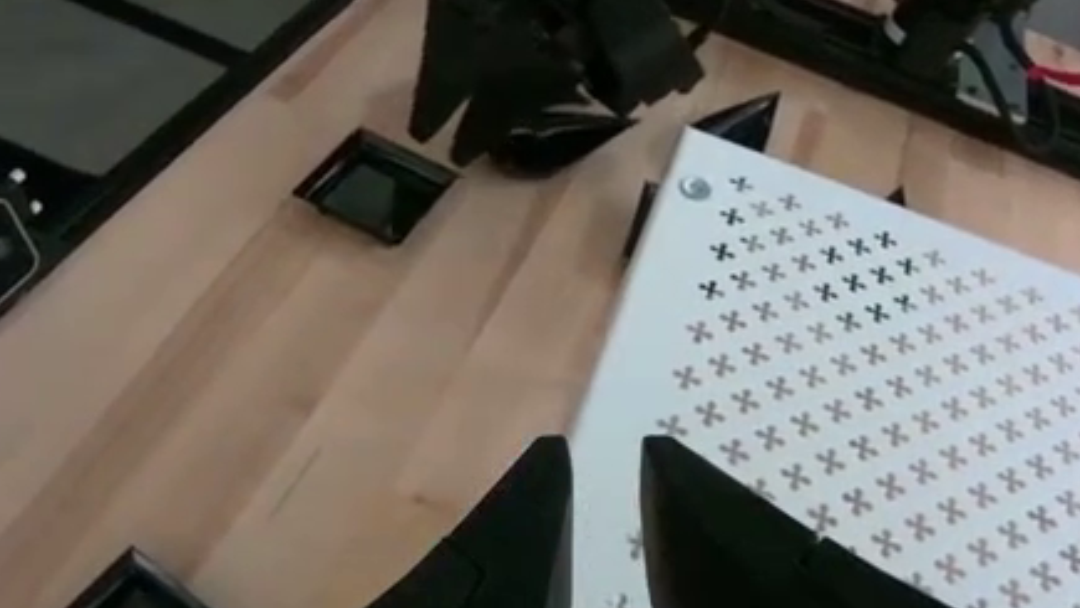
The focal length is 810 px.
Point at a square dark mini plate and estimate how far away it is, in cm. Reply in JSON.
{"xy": [378, 184], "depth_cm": 42.3}
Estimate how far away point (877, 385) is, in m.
0.216
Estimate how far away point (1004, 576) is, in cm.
19.0
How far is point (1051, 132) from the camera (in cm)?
54.6
